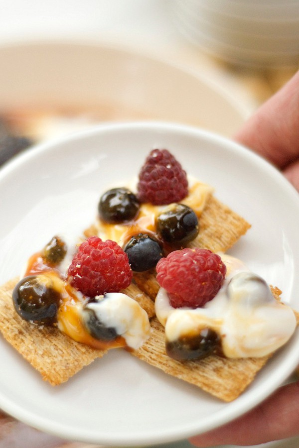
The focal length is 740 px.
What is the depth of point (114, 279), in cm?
25.0
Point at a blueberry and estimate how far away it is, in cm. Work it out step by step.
Location: (194, 346)
Edge pixels: (166, 352), (220, 340)
Span in the image = √((220 - 166)² + (352 - 340)²) = 55 px
True span ≈ 1.8 cm
Distance = focal length × true span / span in the image = 740 × 1.8 / 55 = 24.2 cm
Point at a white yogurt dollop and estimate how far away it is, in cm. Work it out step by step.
Location: (233, 315)
Edge pixels: (156, 310), (295, 318)
Span in the image = √((295 - 156)² + (318 - 310)²) = 139 px
True span ≈ 4.6 cm
Distance = focal length × true span / span in the image = 740 × 4.6 / 139 = 24.5 cm
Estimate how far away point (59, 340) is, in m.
0.253
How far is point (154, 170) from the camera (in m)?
0.276
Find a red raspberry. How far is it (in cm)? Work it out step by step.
Location: (191, 276)
Edge pixels: (157, 280), (225, 272)
Span in the image = √((225 - 157)² + (280 - 272)²) = 68 px
True span ≈ 2.3 cm
Distance = focal length × true span / span in the image = 740 × 2.3 / 68 = 25.0 cm
